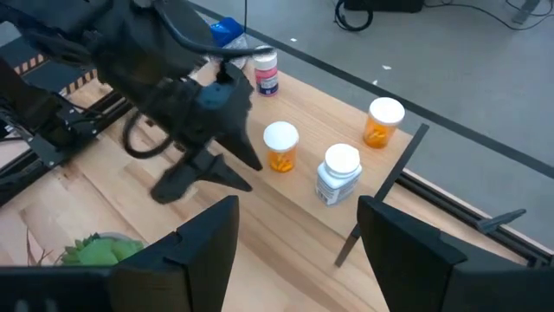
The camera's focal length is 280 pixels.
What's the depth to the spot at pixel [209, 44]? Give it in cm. ~24.8 centimeters.
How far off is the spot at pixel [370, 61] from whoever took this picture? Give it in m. ~1.953 meters.
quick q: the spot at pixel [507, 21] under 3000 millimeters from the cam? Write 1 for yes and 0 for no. 1
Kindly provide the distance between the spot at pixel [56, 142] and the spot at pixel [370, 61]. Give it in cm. ~187.6 centimeters.
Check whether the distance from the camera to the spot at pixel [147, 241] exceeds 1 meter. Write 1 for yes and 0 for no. 0
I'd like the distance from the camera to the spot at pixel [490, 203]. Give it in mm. ~1366 millimeters.
